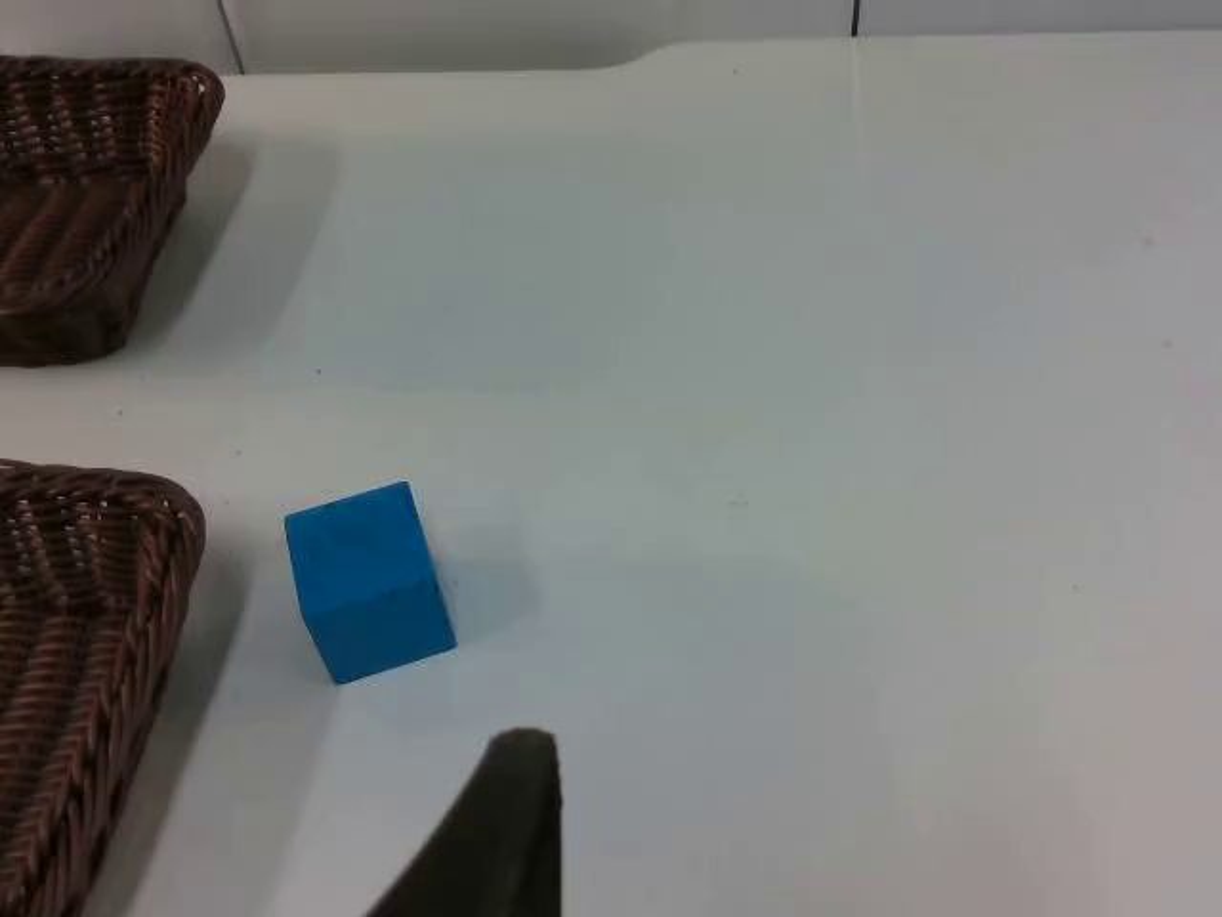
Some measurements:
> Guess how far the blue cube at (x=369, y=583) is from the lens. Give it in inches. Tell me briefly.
From where the picture was taken, the blue cube at (x=369, y=583) is about 16.4in away.
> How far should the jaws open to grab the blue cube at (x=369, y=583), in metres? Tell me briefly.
The breadth of the blue cube at (x=369, y=583) is about 0.049m.
